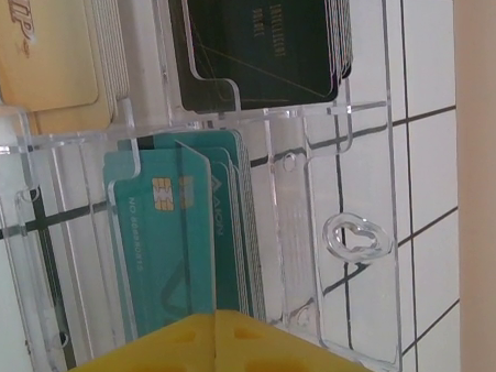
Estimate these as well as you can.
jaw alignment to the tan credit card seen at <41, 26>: 5.1 centimetres left / 5.5 centimetres up
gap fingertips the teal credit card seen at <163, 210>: 5.6 centimetres
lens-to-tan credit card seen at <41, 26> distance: 12.9 centimetres
